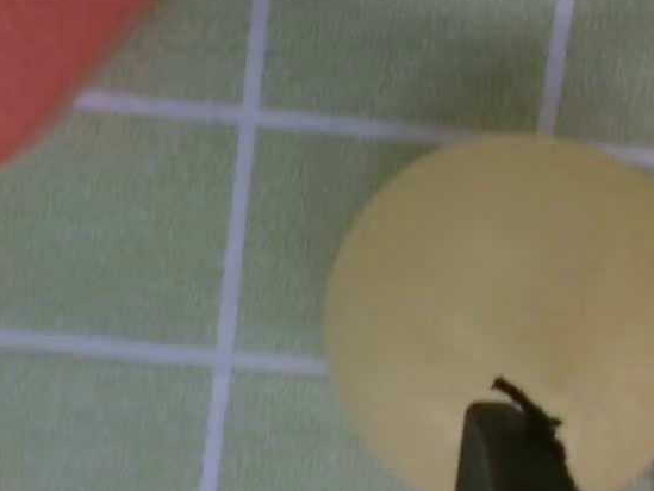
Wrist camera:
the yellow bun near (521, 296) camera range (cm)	14
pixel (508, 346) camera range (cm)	14
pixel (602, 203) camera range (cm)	15
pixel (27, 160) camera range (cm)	17
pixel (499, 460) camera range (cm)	10
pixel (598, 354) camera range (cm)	14
